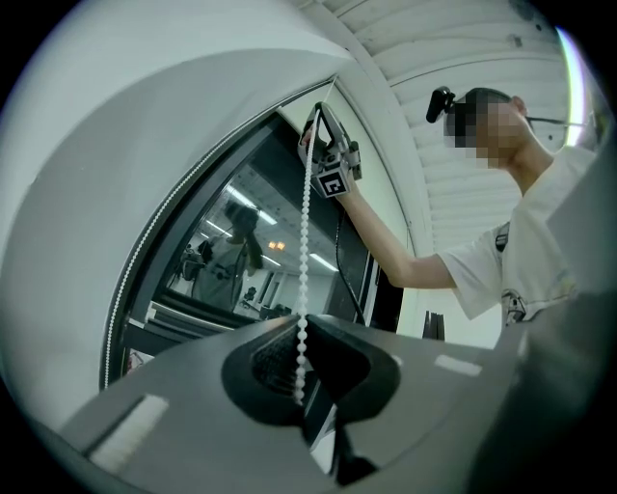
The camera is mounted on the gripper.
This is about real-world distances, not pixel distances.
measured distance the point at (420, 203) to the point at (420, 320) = 202.4cm
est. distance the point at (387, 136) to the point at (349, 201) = 105.3cm
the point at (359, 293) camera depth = 68.0cm
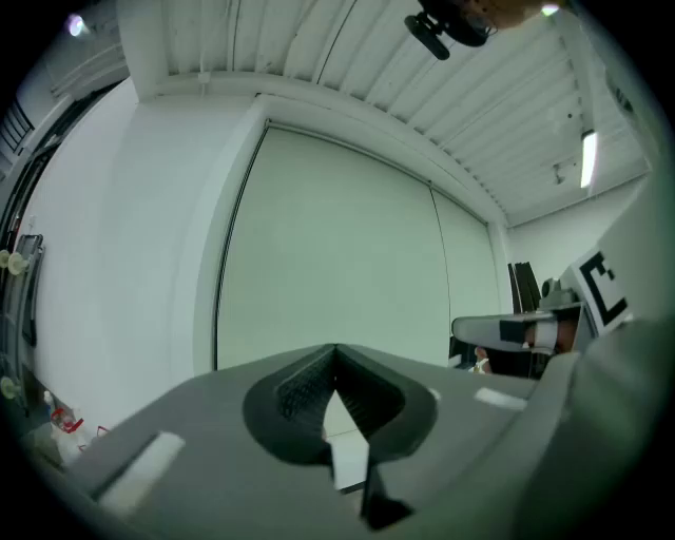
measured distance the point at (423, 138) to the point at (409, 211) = 80.5cm
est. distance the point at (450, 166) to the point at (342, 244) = 160.2cm
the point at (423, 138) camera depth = 115.0cm
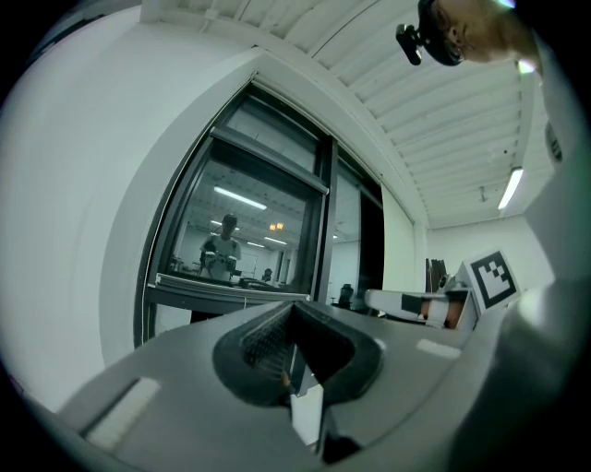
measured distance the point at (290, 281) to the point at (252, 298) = 26.5cm
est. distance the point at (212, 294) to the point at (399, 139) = 209.2cm
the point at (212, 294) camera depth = 46.3cm
